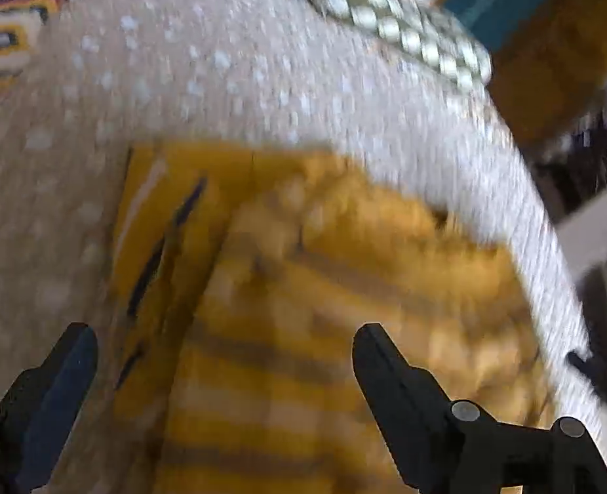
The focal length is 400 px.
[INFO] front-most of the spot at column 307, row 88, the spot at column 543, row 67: the spot at column 307, row 88
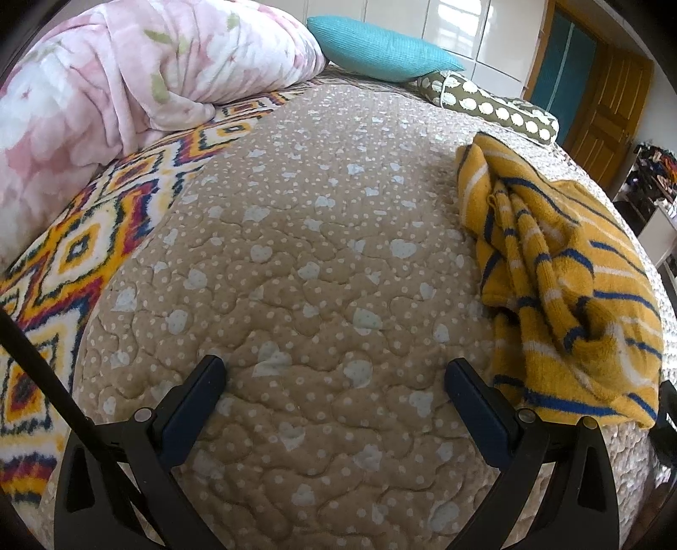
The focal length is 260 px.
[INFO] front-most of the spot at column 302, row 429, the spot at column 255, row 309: the spot at column 302, row 429
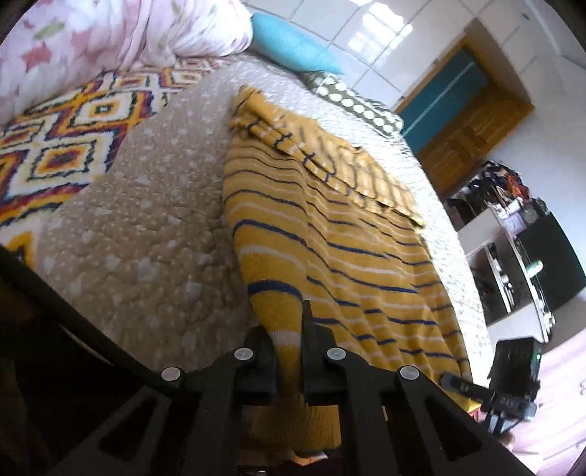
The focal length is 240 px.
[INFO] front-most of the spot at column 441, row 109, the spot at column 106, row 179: the spot at column 106, row 179
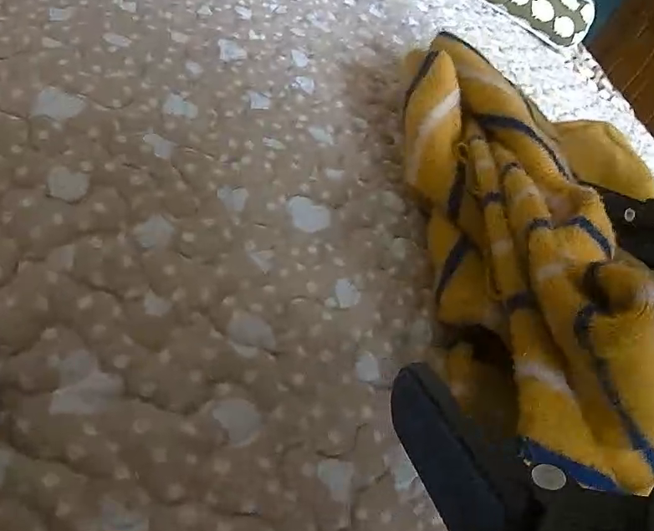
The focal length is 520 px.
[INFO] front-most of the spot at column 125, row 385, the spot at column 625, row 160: the spot at column 125, row 385
